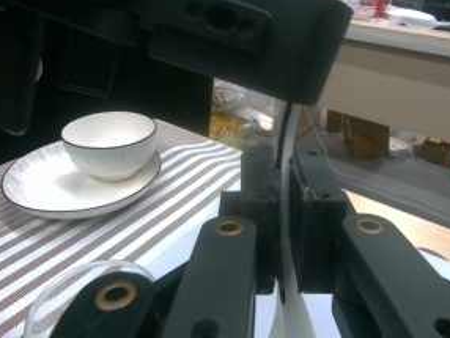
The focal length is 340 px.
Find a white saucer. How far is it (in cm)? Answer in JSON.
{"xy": [44, 184], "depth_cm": 42.9}
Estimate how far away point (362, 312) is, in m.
0.066
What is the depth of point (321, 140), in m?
2.173
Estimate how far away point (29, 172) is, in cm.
43.2
